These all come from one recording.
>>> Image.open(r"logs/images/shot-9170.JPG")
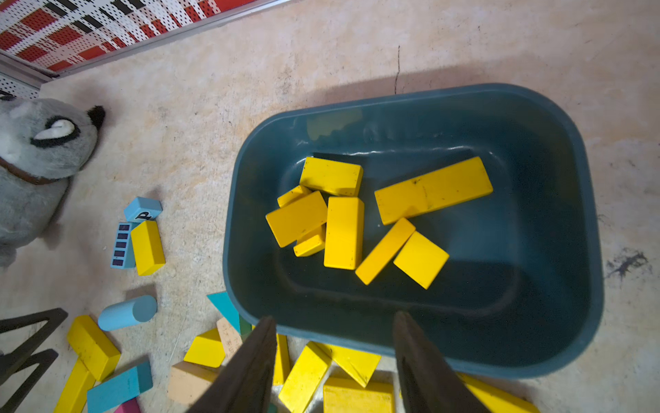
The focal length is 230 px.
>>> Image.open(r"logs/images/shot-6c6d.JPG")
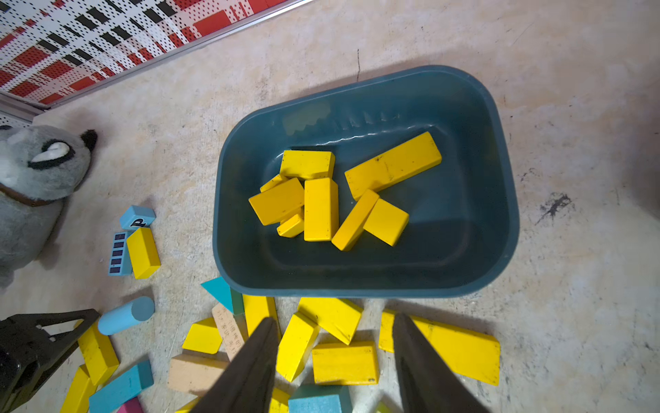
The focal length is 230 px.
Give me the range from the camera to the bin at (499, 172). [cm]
Roughly 15.9 centimetres.

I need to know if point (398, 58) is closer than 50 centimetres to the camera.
Yes.

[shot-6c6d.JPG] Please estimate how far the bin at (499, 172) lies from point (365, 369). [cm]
It comes to 18.4 centimetres.

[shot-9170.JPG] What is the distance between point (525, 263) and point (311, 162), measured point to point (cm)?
My estimate is 19.6 centimetres.

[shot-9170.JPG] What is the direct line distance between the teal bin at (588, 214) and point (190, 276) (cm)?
Around 36.3 centimetres.

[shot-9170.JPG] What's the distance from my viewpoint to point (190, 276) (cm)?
28.7 centimetres or so.

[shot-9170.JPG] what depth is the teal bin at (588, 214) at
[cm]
Maybe 12.5 centimetres.

